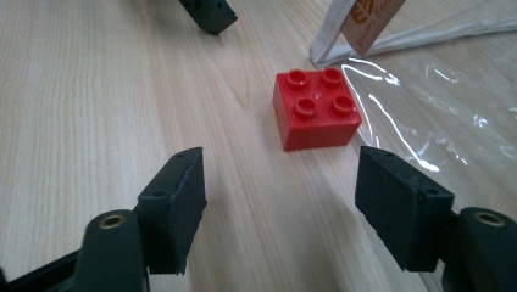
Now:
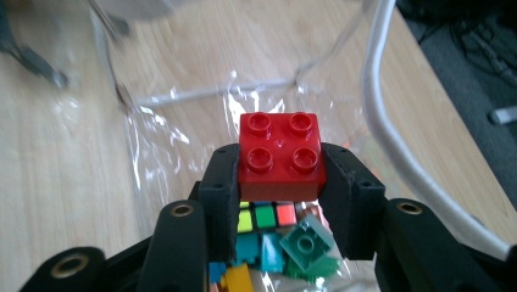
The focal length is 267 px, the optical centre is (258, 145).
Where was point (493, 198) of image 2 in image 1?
out of view
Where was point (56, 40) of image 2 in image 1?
out of view
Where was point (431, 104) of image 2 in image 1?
out of view
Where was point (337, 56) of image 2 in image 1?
out of view
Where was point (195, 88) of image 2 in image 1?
[414, 33]
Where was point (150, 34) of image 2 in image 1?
out of view
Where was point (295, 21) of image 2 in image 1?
out of view
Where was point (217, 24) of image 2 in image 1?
out of view
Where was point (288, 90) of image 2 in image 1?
out of view
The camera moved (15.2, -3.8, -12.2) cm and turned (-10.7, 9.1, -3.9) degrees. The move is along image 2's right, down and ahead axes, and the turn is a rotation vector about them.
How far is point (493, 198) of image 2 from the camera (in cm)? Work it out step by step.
Same point in image 1: out of view, so can't triangulate
Depth ≈ 33.9 cm
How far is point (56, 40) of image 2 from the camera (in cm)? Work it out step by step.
Same point in image 1: out of view, so can't triangulate
Depth ≈ 28.1 cm
